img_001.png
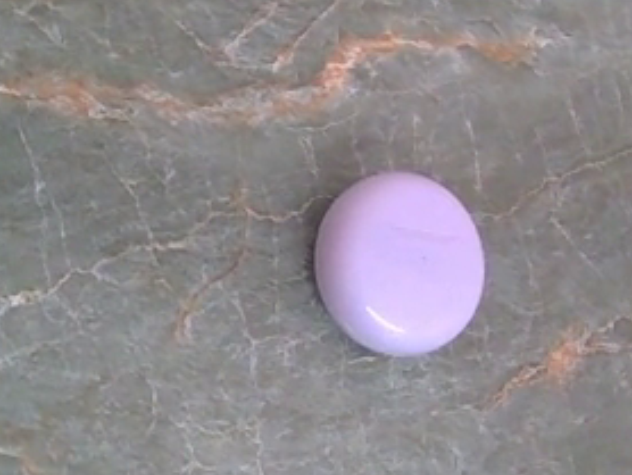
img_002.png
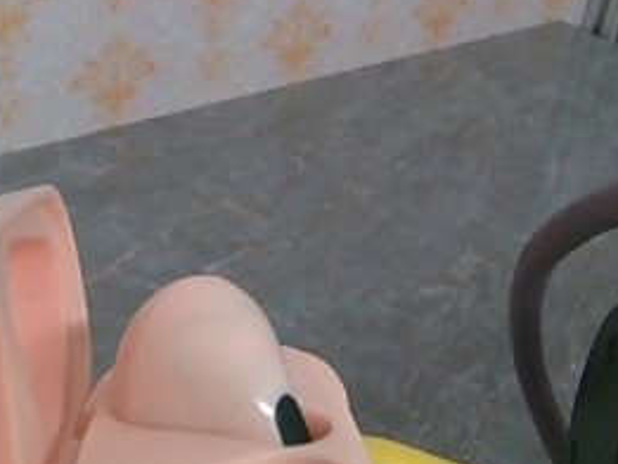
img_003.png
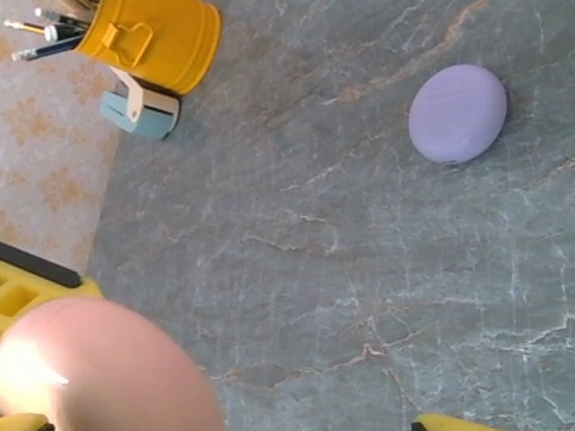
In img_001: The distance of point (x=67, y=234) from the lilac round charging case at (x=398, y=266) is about 81mm.
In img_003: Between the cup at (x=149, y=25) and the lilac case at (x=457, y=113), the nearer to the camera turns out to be the lilac case.
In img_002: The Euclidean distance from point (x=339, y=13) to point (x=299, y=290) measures 263mm.
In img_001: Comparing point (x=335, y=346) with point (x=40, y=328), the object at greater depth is point (x=335, y=346).
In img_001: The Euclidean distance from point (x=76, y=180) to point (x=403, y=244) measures 82mm.
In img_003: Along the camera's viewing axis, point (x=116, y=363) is 90mm out.
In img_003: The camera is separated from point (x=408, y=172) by 321mm.
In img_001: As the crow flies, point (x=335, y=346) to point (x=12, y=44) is 108mm.
